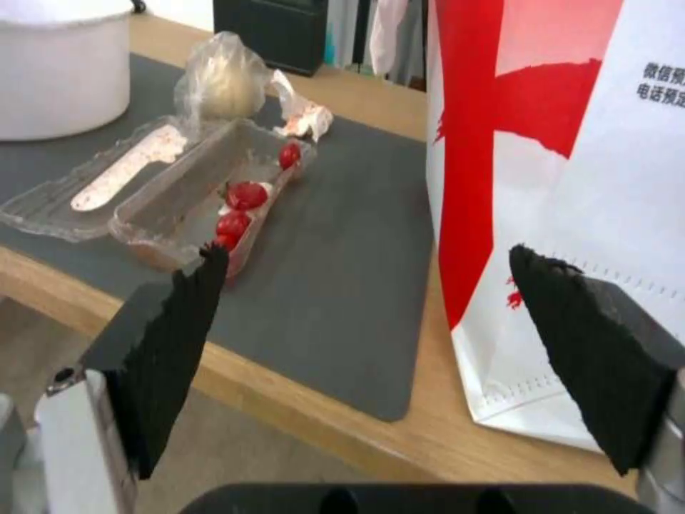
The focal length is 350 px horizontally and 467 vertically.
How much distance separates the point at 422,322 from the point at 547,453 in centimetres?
10.8

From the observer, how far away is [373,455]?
21.7 centimetres

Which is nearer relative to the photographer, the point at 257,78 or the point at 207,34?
the point at 257,78

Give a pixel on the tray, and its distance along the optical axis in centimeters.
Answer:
(179, 192), 31.6 centimeters

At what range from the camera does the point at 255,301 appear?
0.270 meters

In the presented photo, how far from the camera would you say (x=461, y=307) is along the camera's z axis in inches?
9.26

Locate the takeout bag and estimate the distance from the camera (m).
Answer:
(571, 143), 0.163 m

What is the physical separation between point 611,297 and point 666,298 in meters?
0.125

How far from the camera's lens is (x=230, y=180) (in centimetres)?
36.7

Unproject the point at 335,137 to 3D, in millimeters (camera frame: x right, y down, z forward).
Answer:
(-13, -128, 496)

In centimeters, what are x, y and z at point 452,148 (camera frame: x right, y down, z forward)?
(7.0, -5.2, 22.5)

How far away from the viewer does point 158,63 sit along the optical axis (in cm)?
59.6

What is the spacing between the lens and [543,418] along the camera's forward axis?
0.215 meters

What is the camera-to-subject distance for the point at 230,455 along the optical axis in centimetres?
93.6

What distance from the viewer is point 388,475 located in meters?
0.218

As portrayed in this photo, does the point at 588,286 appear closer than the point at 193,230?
Yes

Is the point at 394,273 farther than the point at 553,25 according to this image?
Yes

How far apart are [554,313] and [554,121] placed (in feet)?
0.314

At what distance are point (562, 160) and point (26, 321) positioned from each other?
1473mm
